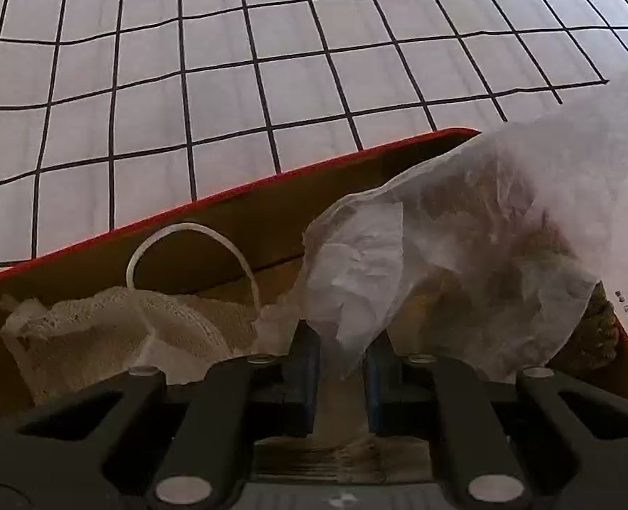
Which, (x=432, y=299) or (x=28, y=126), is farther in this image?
(x=28, y=126)

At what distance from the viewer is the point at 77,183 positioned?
23.2 cm

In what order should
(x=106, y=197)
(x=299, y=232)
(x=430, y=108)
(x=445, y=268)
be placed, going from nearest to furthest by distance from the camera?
(x=445, y=268) < (x=299, y=232) < (x=106, y=197) < (x=430, y=108)

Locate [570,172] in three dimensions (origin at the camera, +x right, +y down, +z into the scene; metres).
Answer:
(0.064, -0.020, 0.122)

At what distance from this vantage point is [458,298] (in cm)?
12.9

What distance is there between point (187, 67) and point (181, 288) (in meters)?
0.139

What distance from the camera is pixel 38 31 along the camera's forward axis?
0.269m

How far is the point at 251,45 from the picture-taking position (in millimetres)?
274

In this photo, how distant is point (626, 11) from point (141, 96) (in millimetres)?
324

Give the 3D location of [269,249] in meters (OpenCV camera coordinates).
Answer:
(-0.015, -0.002, 0.184)

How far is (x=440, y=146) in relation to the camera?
16.8cm

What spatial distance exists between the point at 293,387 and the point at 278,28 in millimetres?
236

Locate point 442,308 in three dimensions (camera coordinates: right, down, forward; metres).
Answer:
(0.032, 0.014, 0.130)

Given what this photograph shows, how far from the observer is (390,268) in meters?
0.128

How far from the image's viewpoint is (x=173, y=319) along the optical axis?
6.24 inches

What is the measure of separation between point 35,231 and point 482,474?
0.720ft

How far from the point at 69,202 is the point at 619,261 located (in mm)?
239

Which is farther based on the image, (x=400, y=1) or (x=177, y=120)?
(x=400, y=1)

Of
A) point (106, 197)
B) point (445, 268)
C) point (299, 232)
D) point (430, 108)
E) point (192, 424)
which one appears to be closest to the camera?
point (192, 424)

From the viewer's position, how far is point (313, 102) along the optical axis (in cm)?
25.4

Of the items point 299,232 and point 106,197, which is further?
point 106,197

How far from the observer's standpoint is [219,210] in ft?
0.513

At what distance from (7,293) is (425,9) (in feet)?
0.881
